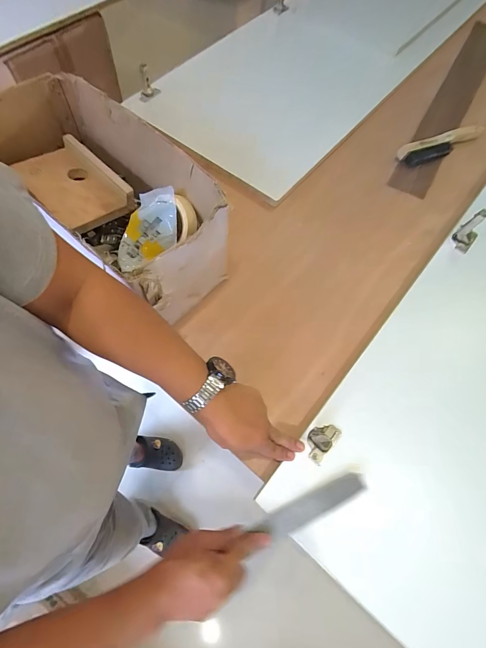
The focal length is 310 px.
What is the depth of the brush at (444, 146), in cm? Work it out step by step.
Opposite edges: (395, 158), (482, 131)
True size parallel to the image plane ≈ 21.3 cm
Size in the image = sqrt((482 - 395)^2 + (158 - 131)^2) = 91 px
Distance from the camera = focal length * true size / size in the image = 310 * 21.3 / 91 = 72.6 cm
